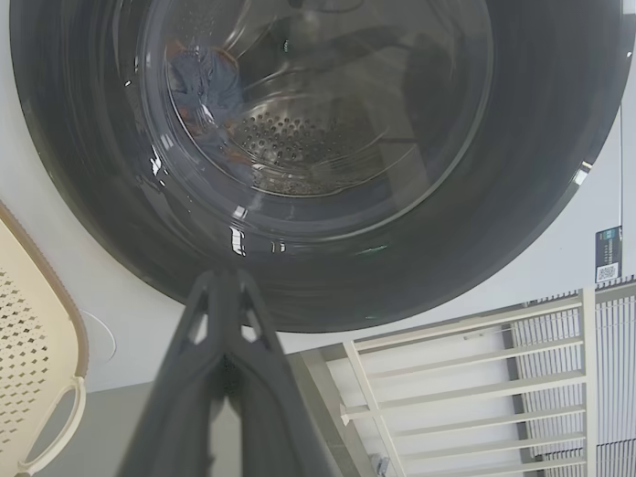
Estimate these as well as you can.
What depth would a depth sensor at the camera report for point (586, 206)? In millimeters, please.
466 millimetres from the camera.
Report the depth value at point (360, 43). In millimeters, please.
That's 390 millimetres.
Can you tell me which is farther away, point (606, 422) or point (297, 327)?
I think point (606, 422).
In this picture, how far from the camera is point (456, 337)? In millimeters, please.
Depth: 1781 millimetres.
So how far away from us is point (623, 61) in this picture? In millimeters, please.
353 millimetres from the camera.
